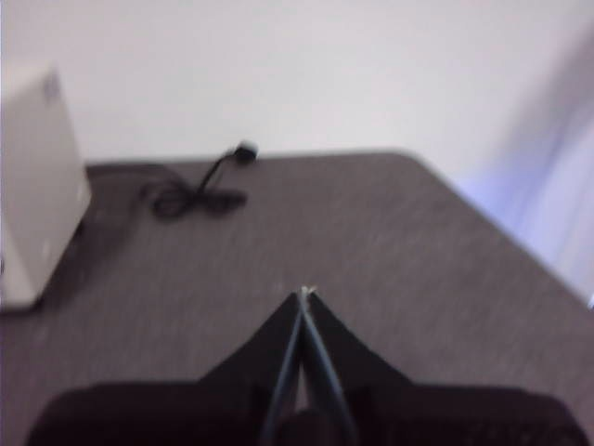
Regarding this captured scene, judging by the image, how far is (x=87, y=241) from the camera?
1.688 feet

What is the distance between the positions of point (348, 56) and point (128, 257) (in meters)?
0.48

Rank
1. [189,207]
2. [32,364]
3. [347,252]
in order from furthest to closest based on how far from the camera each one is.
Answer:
1. [189,207]
2. [347,252]
3. [32,364]

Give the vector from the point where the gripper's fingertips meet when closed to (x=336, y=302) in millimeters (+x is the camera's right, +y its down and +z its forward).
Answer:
(34, 60, 312)

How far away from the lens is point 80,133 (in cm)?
69.0

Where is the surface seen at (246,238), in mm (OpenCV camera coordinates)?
(-75, 22, 542)

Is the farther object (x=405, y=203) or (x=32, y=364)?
(x=405, y=203)

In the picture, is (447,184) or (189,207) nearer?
(189,207)

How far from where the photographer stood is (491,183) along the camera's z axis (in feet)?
3.02

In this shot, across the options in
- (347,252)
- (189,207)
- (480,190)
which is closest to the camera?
(347,252)

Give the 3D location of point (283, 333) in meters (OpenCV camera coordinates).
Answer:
(-0.005, 0.026, 0.099)

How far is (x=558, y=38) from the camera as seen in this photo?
0.77 metres

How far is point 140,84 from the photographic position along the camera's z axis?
670mm

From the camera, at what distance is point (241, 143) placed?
2.508ft

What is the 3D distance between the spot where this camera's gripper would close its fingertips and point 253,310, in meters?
0.31

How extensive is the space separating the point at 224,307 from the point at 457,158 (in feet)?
2.07

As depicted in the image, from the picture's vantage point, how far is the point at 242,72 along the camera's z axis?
697mm

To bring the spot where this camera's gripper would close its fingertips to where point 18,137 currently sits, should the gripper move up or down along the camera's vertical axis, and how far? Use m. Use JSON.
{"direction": "up", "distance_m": 0.098}

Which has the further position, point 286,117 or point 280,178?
point 286,117

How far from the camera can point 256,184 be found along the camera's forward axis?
67.8 cm

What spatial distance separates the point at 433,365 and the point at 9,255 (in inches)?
14.83

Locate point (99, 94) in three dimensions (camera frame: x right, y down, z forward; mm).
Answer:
(-324, -201, 665)

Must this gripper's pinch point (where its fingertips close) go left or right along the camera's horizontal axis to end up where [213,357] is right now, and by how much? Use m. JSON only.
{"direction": "left", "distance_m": 0.081}

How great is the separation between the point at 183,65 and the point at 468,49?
0.49 m

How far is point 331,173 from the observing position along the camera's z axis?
73.0cm

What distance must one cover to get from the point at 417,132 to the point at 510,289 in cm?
42.3

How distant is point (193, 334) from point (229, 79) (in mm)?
458
